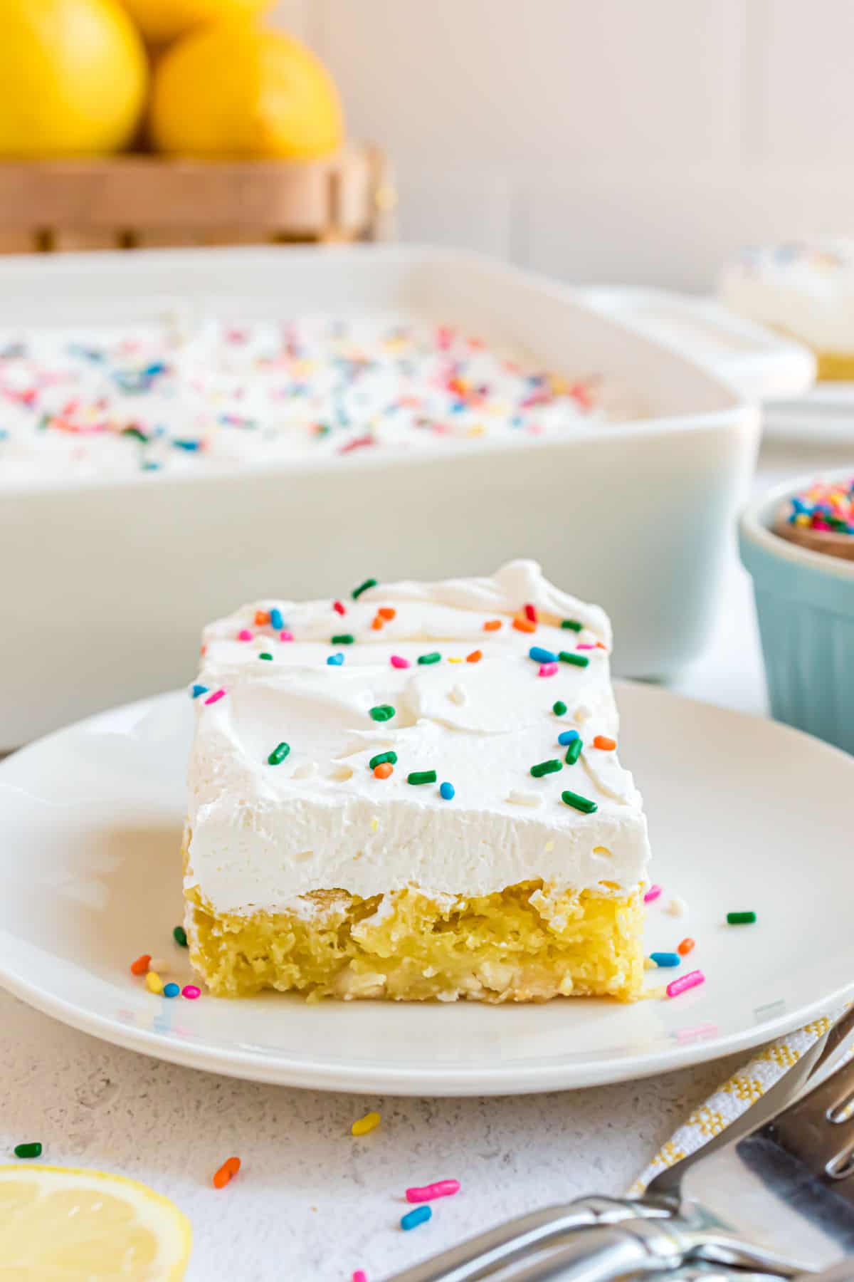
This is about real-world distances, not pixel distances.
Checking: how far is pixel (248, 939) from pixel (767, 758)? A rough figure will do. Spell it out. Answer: thirteen centimetres
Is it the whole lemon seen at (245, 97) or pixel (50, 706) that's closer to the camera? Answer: pixel (50, 706)
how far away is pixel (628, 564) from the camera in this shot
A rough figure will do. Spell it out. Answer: fifty-eight centimetres
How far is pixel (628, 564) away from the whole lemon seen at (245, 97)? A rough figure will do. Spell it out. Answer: thirty-five centimetres
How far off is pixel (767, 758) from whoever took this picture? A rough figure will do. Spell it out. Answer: fifty-three centimetres
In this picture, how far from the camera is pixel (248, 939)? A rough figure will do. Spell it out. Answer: forty-six centimetres
